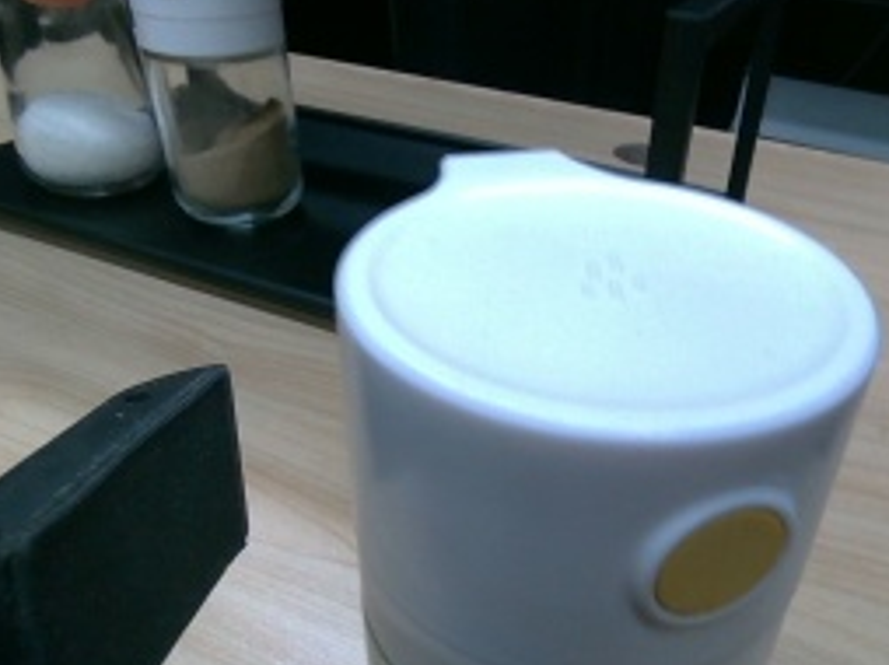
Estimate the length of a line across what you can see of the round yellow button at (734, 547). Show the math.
Physical size ≈ 1.4 cm
Edge pixels: (671, 610), (773, 509)
Size in the image = √((773 − 671)² + (610 − 509)²) = 144 px
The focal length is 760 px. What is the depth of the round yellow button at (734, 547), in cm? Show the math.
Depth = focal length × physical size / size in the image = 760 × 1.4 / 144 = 7.4 cm
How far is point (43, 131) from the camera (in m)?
0.353
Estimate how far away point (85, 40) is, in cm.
34.0
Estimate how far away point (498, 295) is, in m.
0.082
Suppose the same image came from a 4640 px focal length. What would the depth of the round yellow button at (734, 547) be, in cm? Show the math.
Depth = focal length × physical size / size in the image = 4640 × 1.4 / 144 = 45.1 cm
